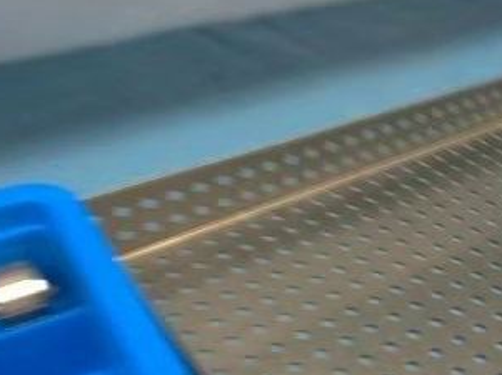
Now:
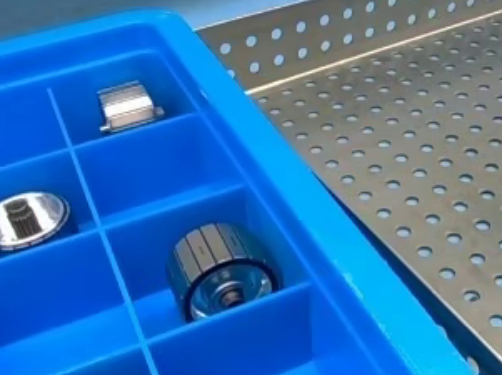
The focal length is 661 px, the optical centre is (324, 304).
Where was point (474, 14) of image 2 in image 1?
[368, 166]
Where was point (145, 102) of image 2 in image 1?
[34, 290]
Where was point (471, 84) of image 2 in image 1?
[367, 243]
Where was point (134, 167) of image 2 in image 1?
[20, 367]
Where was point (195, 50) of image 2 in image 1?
[90, 244]
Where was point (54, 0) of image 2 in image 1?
out of view
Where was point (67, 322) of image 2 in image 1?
out of view
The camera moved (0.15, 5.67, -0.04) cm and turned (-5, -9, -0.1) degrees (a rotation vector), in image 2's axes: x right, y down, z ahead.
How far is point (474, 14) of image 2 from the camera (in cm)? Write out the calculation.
In image 1: (368, 166)
Lens distortion: small
Without the rotation = (368, 166) rotated by (5, 9, 0.1) degrees = (477, 101)
Shift in y = 101 - 14 = 87 px
Pixels from centre = 101 - 304 = -203 px
Depth = (focal length * move down - pixels from centre * move ahead) / shift = (661 * 5.67 - (-203) * (-0.04)) / 87 = (3747.87 - 8.12) / 87 = 3739.75 / 87 = 43.0 cm
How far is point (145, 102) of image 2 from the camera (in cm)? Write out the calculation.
In image 1: (34, 290)
Lens distortion: small
Without the rotation = (34, 290) rotated by (5, 9, 0.1) degrees = (150, 234)
Shift in y = 234 - 102 = 132 px
Pixels from centre = 234 - 304 = -70 px
Depth = (focal length * move down - pixels from centre * move ahead) / shift = (661 * 5.67 - (-70) * (-0.04)) / 132 = (3747.87 - 2.8) / 132 = 3745.07 / 132 = 28.4 cm
